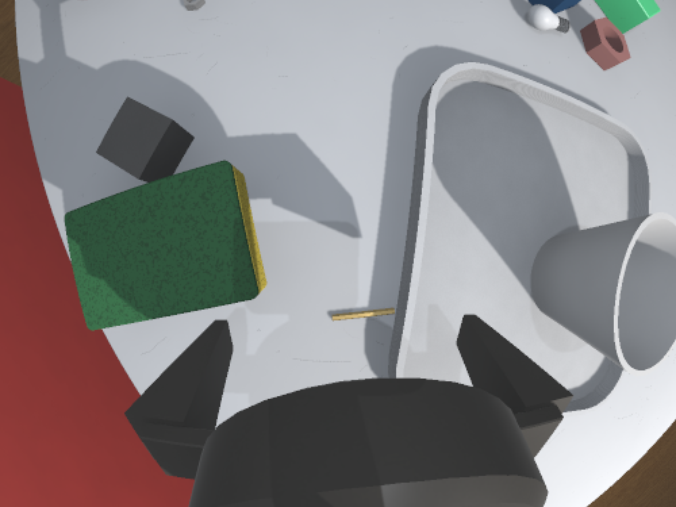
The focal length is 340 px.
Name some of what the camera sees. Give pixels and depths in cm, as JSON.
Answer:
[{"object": "bulb", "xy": [546, 19], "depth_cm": 16.5}, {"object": "tray", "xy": [500, 216], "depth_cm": 18.4}, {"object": "sponge", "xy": [165, 248], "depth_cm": 14.2}, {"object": "cube", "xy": [145, 142], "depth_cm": 13.9}, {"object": "cup", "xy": [592, 285], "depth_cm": 12.3}]

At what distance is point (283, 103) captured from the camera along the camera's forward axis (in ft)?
0.574

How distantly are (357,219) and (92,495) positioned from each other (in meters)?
0.472

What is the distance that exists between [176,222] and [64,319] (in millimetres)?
457

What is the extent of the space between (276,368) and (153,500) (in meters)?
0.441

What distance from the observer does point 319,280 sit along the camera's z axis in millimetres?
182

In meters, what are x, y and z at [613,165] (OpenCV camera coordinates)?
(0.206, -0.067, 0.189)

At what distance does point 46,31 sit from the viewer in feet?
0.510

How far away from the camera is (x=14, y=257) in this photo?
339mm

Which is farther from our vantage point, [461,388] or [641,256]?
[641,256]

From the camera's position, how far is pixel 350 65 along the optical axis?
17.6 cm

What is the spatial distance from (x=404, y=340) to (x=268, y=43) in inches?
7.26

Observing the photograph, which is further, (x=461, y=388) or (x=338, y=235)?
(x=338, y=235)

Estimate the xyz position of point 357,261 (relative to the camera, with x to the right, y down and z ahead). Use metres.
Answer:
(0.011, 0.004, 0.183)

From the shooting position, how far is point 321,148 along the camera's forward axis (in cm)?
17.8

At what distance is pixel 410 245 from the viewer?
174 millimetres

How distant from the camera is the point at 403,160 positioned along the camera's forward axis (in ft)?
0.595
